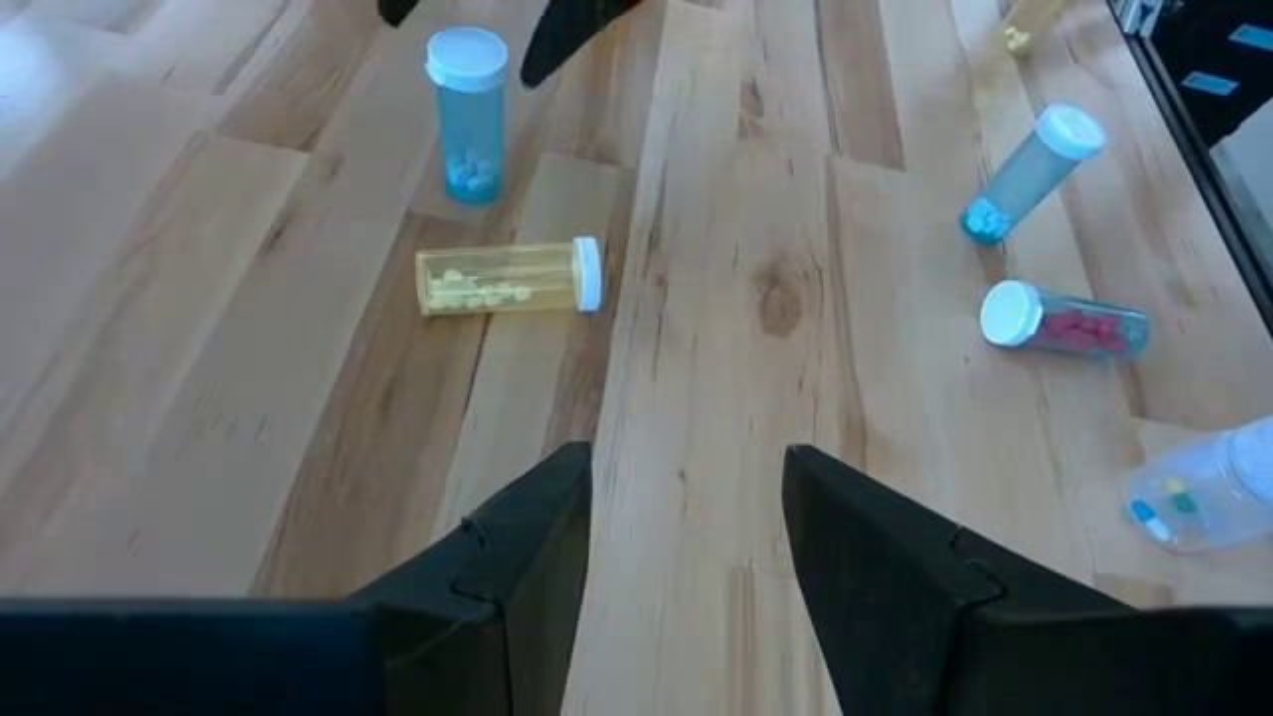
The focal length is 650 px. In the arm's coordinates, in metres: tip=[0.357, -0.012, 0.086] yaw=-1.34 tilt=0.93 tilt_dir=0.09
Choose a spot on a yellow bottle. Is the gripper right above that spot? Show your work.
Yellow bottle: at (524, 277)
Going straight down, the gripper lands at: (615, 608)
Error right in the image ≈ -0.038 m
Error up in the image ≈ 0.114 m
Image right, in the arm's axes = (cos(yaw), sin(yaw)) = (cos(-1.34), sin(-1.34)) = (0.229, -0.973)
Image up, in the arm's axes = (-sin(yaw), cos(yaw)) = (0.973, 0.229)
Move = error right × image right + error up × image up = -0.038 × (0.229, -0.973) + 0.114 × (0.973, 0.229) = (0.102, 0.063) m
Goal = tip + move = (0.357, -0.012) + (0.102, 0.063) = (0.459, 0.051) m
Distance to move = √(0.102² + 0.063²) = 0.120 m
Lined up (within 0.02 m)? 0.120 ≥ 0.02, so no
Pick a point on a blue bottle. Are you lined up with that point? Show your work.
Blue bottle: at (466, 66)
Going straight down, the gripper lands at: (615, 608)
Error right in the image ≈ -0.063 m
Error up in the image ≈ 0.158 m
Image right, in the arm's axes = (cos(yaw), sin(yaw)) = (cos(-1.34), sin(-1.34)) = (0.229, -0.973)
Image up, in the arm's axes = (-sin(yaw), cos(yaw)) = (0.973, 0.229)
Move = error right × image right + error up × image up = -0.063 × (0.229, -0.973) + 0.158 × (0.973, 0.229) = (0.139, 0.097) m
Goal = tip + move = (0.357, -0.012) + (0.139, 0.097) = (0.496, 0.085) m
Distance to move = √(0.139² + 0.097²) = 0.169 m
Lined up (within 0.02 m)? 0.169 ≥ 0.02, so no
